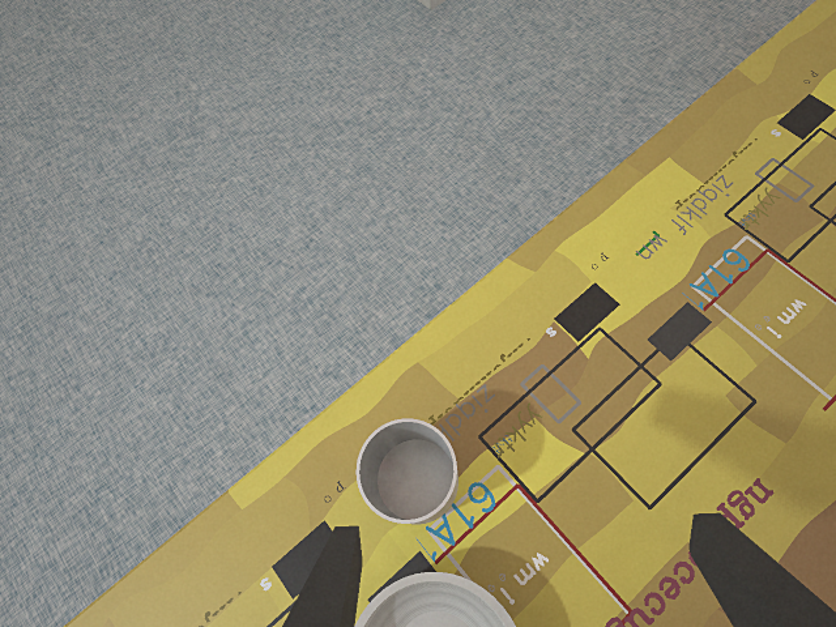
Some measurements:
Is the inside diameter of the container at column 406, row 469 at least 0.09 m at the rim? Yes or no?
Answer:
No.
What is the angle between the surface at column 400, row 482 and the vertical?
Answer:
About 90°.
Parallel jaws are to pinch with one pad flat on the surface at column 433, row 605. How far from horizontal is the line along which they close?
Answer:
About 51°.
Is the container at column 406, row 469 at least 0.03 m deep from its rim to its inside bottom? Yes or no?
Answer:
Yes.
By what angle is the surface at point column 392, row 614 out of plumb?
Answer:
About 41°.
